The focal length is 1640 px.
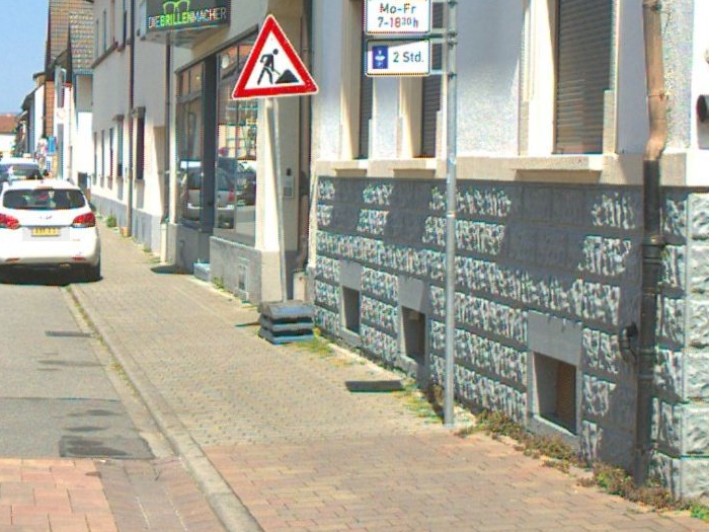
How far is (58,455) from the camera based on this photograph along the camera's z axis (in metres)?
9.52

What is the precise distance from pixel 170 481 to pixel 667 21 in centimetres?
351

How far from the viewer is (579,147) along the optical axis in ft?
31.4

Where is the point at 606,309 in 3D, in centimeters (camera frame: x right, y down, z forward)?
(128, 21, 867)

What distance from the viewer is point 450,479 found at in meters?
8.65

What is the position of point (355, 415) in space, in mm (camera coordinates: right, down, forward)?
(-1, 936, 10832)

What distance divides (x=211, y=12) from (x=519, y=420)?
13.3 m

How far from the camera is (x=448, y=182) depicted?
11.1m

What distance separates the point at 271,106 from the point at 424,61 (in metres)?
6.50

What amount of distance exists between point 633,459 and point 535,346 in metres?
1.56

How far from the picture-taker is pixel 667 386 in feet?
26.2

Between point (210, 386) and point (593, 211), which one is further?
point (210, 386)

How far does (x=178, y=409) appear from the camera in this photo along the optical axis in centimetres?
1138

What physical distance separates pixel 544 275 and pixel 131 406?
137 inches

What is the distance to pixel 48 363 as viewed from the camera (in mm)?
14298

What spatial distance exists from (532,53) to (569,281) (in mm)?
1475

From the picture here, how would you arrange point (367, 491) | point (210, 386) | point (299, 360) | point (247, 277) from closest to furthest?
point (367, 491) < point (210, 386) < point (299, 360) < point (247, 277)

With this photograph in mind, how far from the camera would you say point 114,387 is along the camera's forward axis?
41.5ft

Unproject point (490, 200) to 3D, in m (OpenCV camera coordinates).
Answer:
(0.86, -0.41, 10.68)

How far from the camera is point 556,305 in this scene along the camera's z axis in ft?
30.9

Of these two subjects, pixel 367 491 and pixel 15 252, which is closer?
pixel 367 491

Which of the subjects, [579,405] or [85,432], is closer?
[579,405]

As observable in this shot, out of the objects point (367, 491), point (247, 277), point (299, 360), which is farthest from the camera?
point (247, 277)
